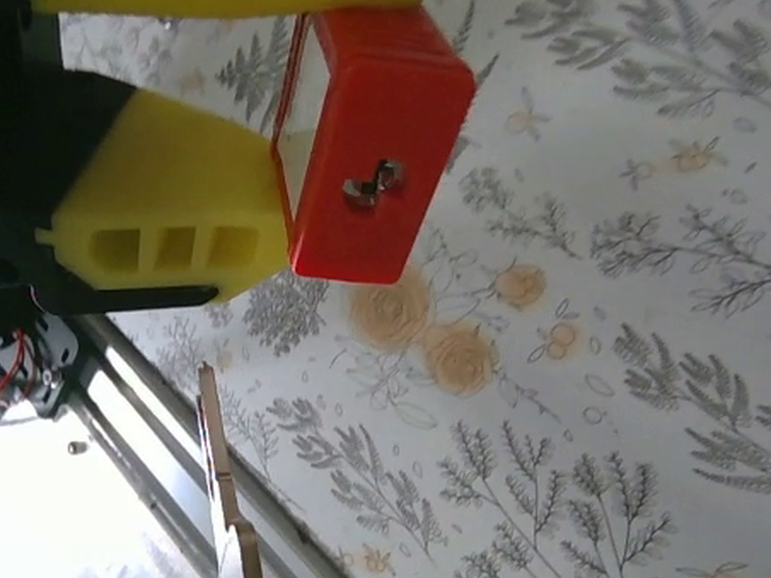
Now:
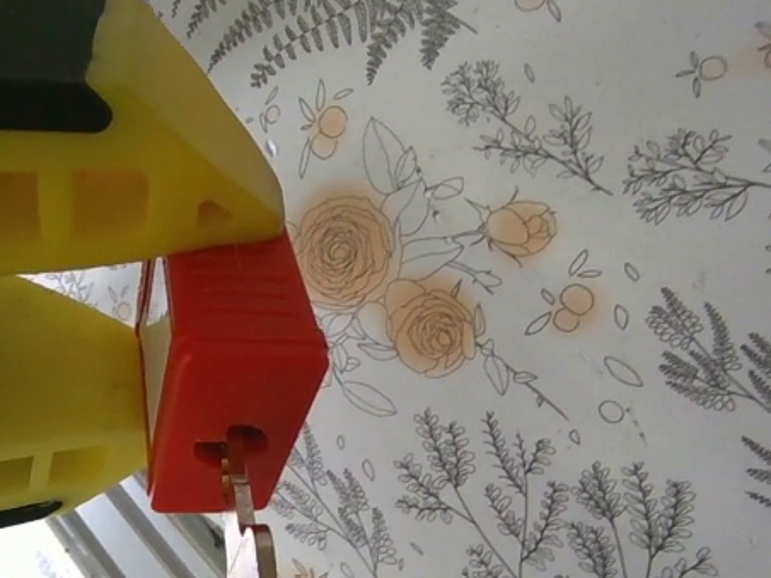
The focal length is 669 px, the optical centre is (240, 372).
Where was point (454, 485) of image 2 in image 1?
[482, 477]
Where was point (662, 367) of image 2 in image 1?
[626, 381]
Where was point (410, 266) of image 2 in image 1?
[442, 315]
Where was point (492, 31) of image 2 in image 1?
[491, 147]
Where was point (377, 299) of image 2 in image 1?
[419, 340]
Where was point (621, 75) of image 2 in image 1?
[583, 176]
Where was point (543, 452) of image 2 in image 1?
[546, 448]
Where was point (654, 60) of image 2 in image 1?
[604, 165]
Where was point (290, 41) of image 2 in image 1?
hidden
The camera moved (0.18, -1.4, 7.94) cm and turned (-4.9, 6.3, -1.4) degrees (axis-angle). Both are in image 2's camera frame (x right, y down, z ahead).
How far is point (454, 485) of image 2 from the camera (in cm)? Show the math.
In image 1: (482, 477)
Lens distortion: small
Corrected for the turn = (482, 477) rotated by (4.9, -6.3, 1.4) degrees = (398, 421)
Parallax in y = 421 - 485 = -64 px
Pixels from centre = 421 - 372 = 49 px
Depth = (focal length * move down - pixels from centre * move ahead) / parallax = (669 * (-1.4) - 49 * 7.94) / (-64) = (-936.6 - 389.06) / (-64) = -1325.66 / (-64) = 20.7 cm
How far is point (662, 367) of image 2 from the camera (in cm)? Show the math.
In image 1: (626, 381)
Lens distortion: small
Corrected for the turn = (626, 381) rotated by (4.9, -6.3, 1.4) degrees = (534, 333)
Parallax in x = 534 - 662 = -128 px
Pixels from centre = 534 - 240 = 294 px
Depth = (focal length * move right - pixels from centre * move ahead) / parallax = (669 * 0.18 - 294 * 7.94) / (-128) = (120.42 - 2334.36) / (-128) = -2213.94 / (-128) = 17.3 cm
